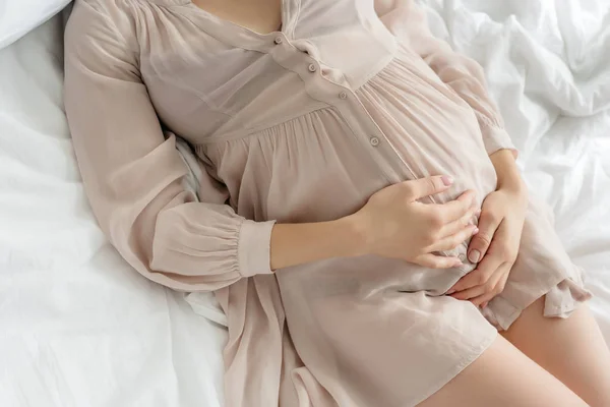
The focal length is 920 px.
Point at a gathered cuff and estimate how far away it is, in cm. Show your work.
Pixel: (254, 247)
Edges: (252, 275), (257, 222)
Size in the image = sqrt((257 - 252)^2 + (275 - 222)^2) = 53 px
Real size: about 7.5 cm
Distance from the camera = focal length * real size / size in the image = 920 * 7.5 / 53 = 130.2 cm
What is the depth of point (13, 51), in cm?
135.6
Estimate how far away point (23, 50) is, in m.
1.36
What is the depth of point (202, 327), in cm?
133.9
